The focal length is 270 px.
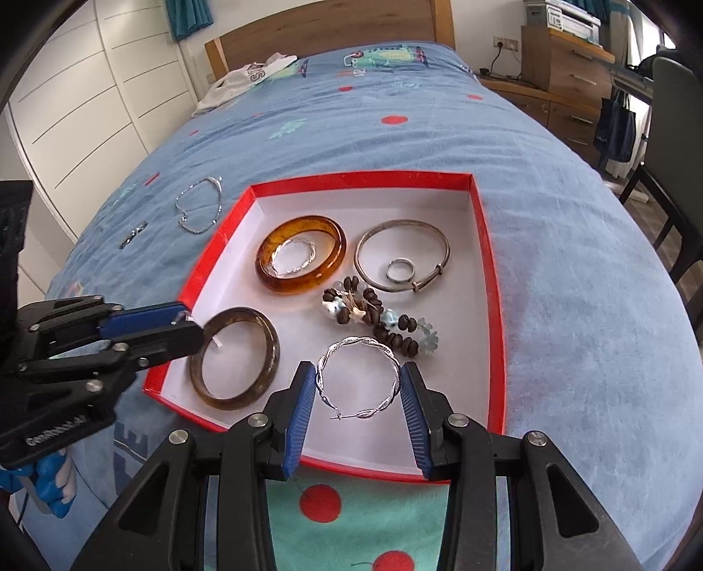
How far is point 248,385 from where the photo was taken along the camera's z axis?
161 millimetres

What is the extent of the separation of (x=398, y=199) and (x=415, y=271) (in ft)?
0.235

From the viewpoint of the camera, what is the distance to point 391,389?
0.472 ft

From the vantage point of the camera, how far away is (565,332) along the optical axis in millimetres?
132

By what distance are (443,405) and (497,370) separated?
0.042m

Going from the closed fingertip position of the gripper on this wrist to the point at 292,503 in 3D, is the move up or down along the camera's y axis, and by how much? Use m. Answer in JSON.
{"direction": "down", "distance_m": 0.069}

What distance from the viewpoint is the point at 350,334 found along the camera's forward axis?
0.168m

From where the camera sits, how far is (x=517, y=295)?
154 millimetres

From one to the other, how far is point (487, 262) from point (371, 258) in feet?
0.282

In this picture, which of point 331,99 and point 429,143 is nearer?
point 429,143

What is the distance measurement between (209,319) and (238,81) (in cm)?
149.0

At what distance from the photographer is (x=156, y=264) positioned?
250 mm

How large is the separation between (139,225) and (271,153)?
0.836 feet

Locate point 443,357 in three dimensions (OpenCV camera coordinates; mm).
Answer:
(49, 33, 148)

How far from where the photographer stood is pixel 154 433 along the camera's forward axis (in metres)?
0.142

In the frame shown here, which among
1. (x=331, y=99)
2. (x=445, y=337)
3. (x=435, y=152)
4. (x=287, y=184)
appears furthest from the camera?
(x=331, y=99)

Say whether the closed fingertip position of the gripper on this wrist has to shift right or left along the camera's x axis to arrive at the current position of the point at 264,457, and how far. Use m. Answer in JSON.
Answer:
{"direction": "left", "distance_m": 0.028}

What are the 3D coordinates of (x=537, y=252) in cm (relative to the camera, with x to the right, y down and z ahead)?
(13.4, -3.5, 16.8)

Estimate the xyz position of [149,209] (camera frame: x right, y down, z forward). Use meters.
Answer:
(-0.362, -0.157, 0.350)

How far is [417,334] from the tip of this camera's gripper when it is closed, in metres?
0.044

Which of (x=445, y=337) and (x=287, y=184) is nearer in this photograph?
(x=445, y=337)

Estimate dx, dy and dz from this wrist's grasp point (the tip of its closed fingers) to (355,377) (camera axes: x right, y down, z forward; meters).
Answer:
(-0.002, 0.008, 0.022)

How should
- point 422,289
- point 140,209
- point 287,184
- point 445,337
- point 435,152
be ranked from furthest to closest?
point 140,209, point 435,152, point 287,184, point 422,289, point 445,337

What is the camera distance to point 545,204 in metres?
0.198

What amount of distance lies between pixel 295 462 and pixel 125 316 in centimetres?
12.3

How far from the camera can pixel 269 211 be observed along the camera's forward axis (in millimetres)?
247
